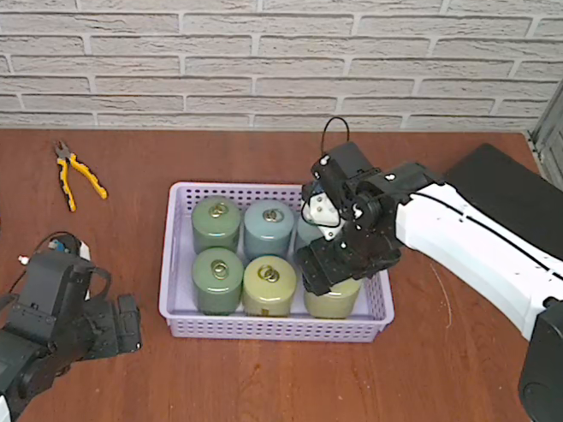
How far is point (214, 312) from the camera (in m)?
0.981
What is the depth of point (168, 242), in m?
0.967
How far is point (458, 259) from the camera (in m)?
0.588
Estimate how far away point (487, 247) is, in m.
0.565
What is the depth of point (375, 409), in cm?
88.8
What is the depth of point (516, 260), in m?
0.548
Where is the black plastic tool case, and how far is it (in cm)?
(529, 194), 107.1 cm
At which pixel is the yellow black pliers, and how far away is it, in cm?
(66, 158), 116.3 cm
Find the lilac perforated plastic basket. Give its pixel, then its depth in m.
(233, 270), 0.929 m
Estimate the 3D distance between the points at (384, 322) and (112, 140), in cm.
62.6
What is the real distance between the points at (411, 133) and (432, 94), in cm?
8.8
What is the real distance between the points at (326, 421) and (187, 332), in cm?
23.6
